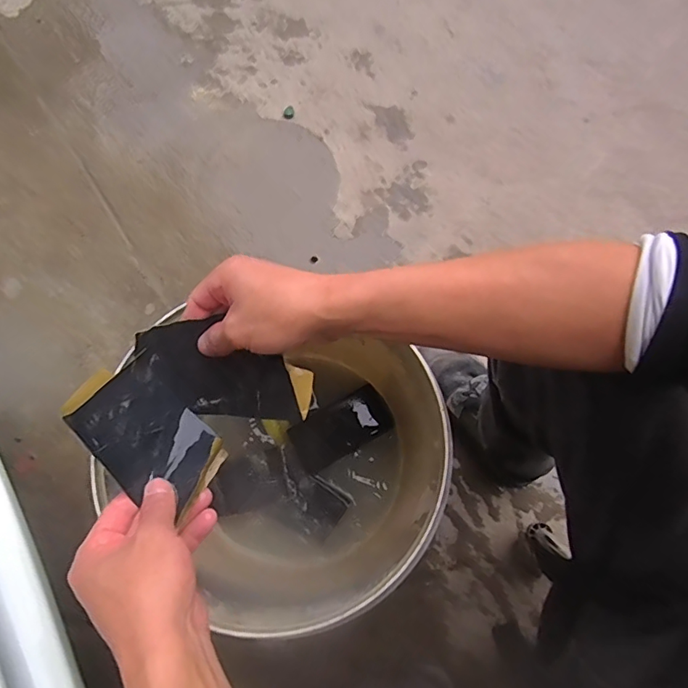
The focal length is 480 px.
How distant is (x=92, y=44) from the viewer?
3.241 ft

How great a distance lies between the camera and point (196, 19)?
1015mm

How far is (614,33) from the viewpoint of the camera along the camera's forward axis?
0.981 metres

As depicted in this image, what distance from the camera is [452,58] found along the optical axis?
982 mm

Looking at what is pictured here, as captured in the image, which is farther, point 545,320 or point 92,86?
point 92,86

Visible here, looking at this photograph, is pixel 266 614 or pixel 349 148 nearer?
pixel 266 614

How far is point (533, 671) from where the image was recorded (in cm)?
44.1

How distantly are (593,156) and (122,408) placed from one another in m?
0.929

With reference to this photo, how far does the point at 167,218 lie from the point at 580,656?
85.9 centimetres

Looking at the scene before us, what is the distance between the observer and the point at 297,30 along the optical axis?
0.999 meters

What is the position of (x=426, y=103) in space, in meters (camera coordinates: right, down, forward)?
(0.163, -0.475, 0.955)

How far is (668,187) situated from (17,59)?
4.295 ft

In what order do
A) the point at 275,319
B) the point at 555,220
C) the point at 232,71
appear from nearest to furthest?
the point at 275,319, the point at 555,220, the point at 232,71

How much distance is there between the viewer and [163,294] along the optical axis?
84.8 cm

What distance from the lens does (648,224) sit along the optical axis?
860 millimetres

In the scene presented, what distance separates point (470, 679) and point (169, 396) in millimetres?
607

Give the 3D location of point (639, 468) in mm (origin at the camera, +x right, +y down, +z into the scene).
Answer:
(219, 92, 358)

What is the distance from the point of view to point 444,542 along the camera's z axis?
72.9cm

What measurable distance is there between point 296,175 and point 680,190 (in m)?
0.716

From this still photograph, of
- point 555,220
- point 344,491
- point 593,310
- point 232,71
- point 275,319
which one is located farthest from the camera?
point 232,71

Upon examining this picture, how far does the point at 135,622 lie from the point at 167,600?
1.9cm

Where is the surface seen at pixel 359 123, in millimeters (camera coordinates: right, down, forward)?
(30, -427, 937)

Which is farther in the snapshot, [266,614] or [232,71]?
[232,71]
